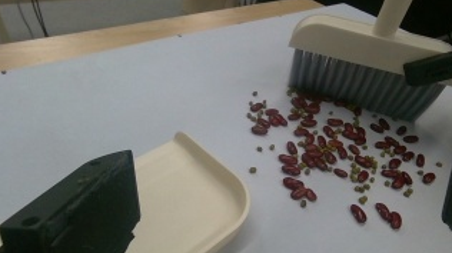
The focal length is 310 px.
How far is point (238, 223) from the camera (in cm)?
19.3
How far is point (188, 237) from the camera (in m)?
0.199
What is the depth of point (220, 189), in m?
0.228
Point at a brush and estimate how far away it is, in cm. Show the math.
Position in the image: (351, 56)
Opposite edges: (303, 91), (435, 40)
Apparent size = √((435 − 303)² + (91 − 40)²) = 142 px
Physical size ≈ 13.5 cm
Distance from the camera = focal length × physical size / apparent size = 310 × 13.5 / 142 = 29.5 cm
